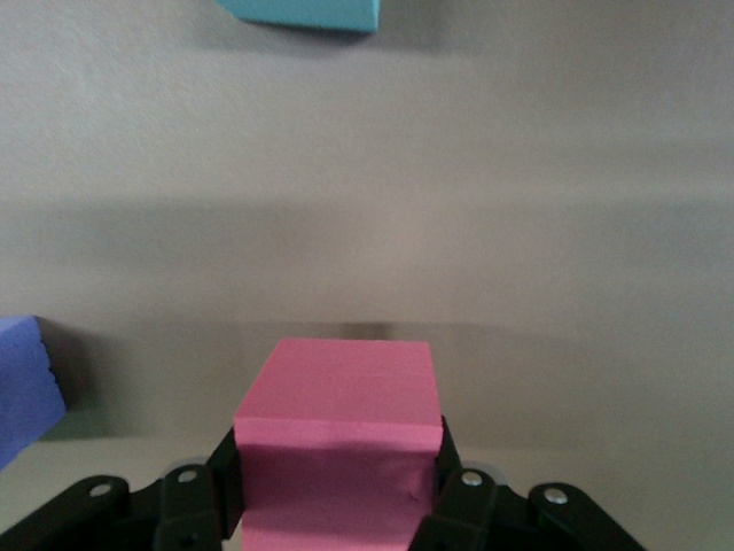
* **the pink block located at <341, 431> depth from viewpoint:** 12.3 cm
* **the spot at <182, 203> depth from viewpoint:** 20.4 cm
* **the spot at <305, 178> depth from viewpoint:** 19.9 cm
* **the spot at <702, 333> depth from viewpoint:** 21.6 cm
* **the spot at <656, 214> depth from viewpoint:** 20.0 cm
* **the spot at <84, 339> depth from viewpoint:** 22.7 cm
